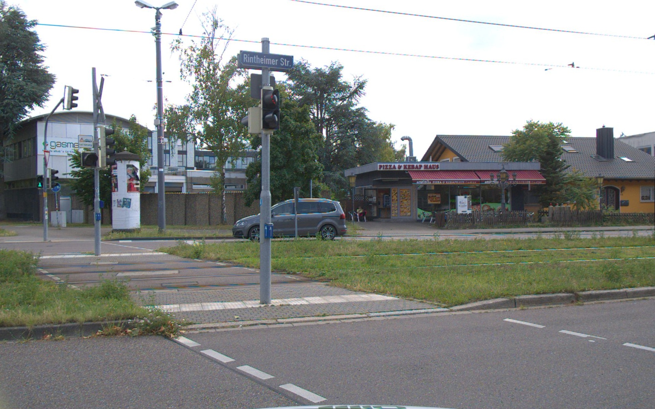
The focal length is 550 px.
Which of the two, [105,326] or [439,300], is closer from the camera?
[105,326]

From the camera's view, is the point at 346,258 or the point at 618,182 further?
the point at 618,182

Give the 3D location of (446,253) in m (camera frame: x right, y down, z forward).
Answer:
(3.23, 1.42, 15.67)

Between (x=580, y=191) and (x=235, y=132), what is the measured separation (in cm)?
2271

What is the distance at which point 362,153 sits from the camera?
6405 cm

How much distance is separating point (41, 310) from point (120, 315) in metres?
1.08

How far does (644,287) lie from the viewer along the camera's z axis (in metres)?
8.66

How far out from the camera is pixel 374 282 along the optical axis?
9.44m

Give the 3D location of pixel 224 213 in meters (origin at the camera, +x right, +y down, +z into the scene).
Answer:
(-7.33, 0.78, 37.35)

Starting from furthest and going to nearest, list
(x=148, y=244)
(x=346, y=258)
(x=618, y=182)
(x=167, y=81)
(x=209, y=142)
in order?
1. (x=618, y=182)
2. (x=209, y=142)
3. (x=167, y=81)
4. (x=148, y=244)
5. (x=346, y=258)

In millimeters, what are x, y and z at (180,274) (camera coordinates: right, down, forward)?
(-3255, 1500, 11739)

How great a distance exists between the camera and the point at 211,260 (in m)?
15.0

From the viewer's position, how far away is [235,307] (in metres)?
7.67

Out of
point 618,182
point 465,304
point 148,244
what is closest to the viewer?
point 465,304

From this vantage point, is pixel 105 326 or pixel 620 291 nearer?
pixel 105 326

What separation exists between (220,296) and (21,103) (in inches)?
1794

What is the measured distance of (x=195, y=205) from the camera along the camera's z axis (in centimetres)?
4085

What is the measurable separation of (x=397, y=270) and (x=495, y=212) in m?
24.2

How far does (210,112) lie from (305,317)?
30461 mm

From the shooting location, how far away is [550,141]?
39296 mm

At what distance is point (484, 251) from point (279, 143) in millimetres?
18939

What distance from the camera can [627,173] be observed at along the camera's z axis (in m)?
44.4

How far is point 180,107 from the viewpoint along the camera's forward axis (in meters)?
34.4
